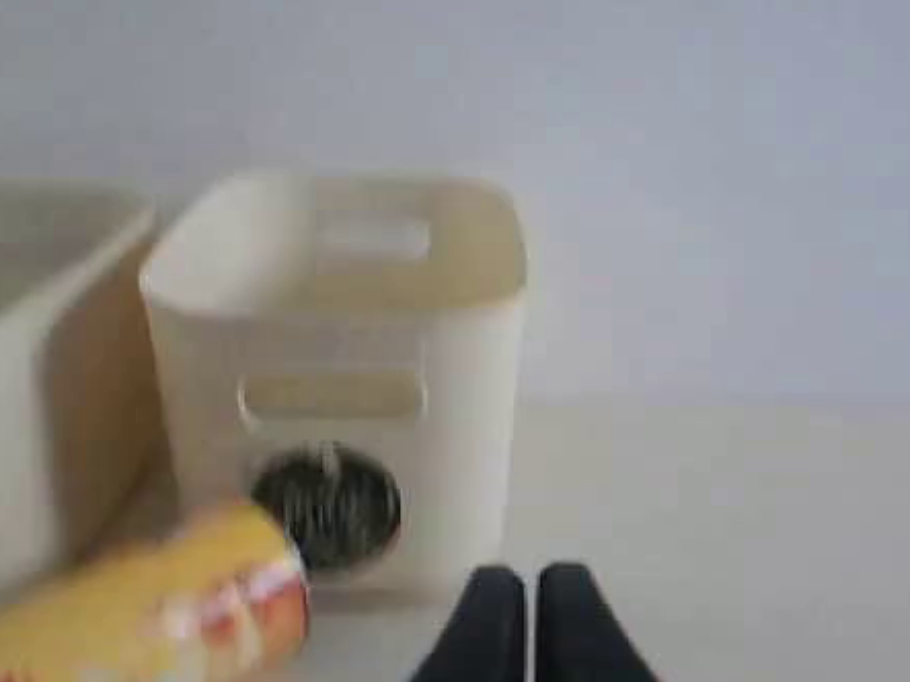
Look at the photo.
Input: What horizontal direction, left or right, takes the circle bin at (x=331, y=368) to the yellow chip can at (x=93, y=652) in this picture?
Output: left
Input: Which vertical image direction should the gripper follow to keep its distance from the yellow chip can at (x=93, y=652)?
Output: up
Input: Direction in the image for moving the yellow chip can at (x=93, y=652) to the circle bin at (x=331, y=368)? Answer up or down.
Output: up
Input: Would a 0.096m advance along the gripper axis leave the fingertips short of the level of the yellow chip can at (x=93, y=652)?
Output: Yes
